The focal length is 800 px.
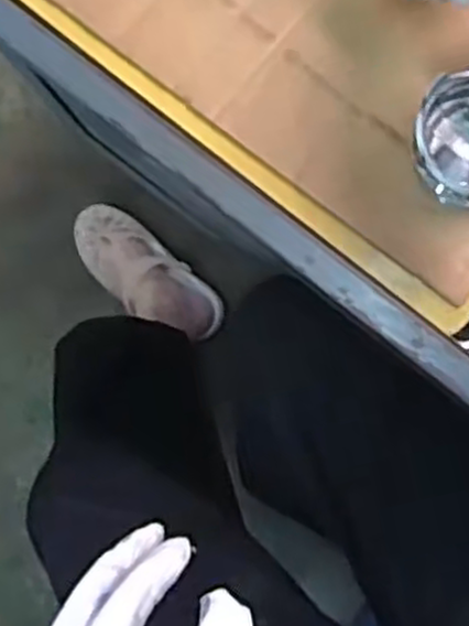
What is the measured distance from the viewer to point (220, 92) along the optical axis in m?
0.586

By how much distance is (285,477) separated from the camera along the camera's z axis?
647mm

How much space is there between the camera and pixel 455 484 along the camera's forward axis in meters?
0.512

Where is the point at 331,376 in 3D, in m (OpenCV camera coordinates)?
(0.069, 0.043, 0.570)

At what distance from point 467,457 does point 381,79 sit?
27.4 centimetres

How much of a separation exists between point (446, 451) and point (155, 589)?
23.7cm

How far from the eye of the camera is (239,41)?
59.0cm

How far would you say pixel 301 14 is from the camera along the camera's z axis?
0.583 metres

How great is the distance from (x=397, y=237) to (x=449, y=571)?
21.9cm

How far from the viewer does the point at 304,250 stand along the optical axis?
0.430 meters

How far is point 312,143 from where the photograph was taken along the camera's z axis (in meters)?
0.580

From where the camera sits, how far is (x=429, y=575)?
51.9 centimetres

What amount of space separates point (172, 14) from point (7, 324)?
678mm

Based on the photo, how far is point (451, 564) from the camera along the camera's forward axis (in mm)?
510

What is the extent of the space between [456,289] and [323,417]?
130mm

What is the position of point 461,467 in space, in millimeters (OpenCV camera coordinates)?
(143, 96, 510)

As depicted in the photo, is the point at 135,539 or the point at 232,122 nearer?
the point at 135,539

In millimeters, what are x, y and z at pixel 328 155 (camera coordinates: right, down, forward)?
(69, -115, 579)

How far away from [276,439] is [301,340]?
0.096m
